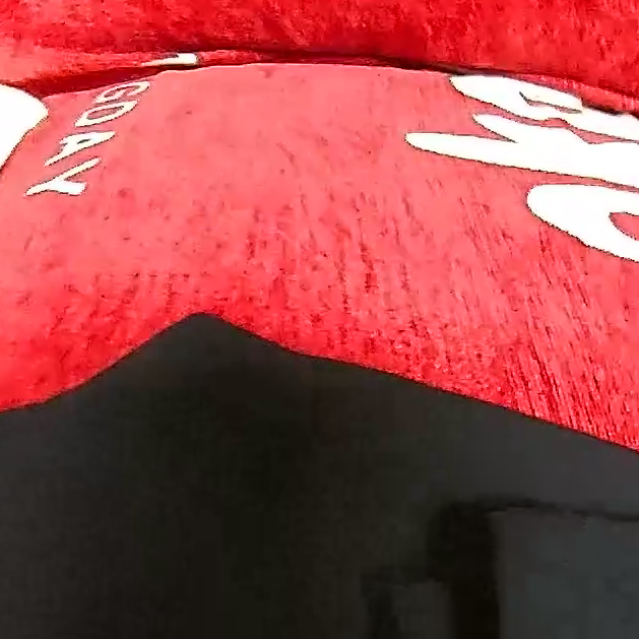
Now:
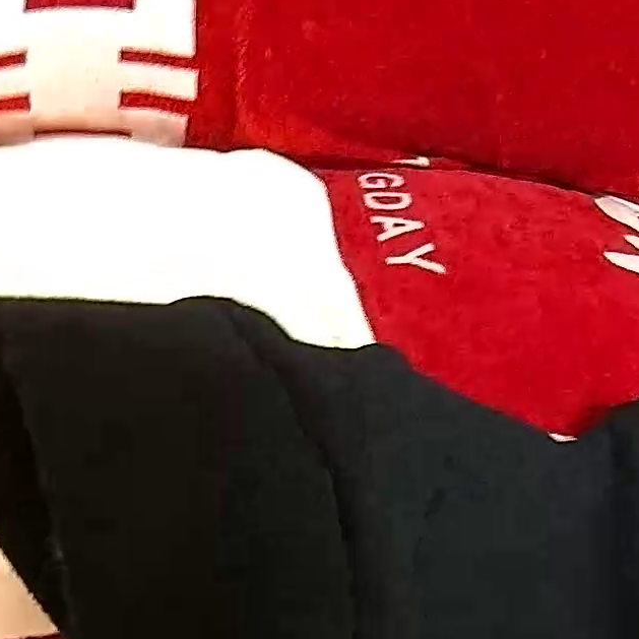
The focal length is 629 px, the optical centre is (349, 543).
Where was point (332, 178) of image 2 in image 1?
[63, 102]
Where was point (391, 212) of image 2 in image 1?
[91, 128]
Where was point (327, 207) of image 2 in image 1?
[21, 139]
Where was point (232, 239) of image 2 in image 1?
out of view
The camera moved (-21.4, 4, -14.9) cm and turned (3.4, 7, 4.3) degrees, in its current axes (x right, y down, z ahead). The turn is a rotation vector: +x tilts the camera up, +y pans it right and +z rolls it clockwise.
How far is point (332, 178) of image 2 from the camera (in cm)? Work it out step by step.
In image 1: (63, 102)
Lens distortion: too large to triangulate
Depth ~ 42.5 cm
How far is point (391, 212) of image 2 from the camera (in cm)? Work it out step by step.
In image 1: (91, 128)
Lens distortion: too large to triangulate
Depth ~ 40.1 cm
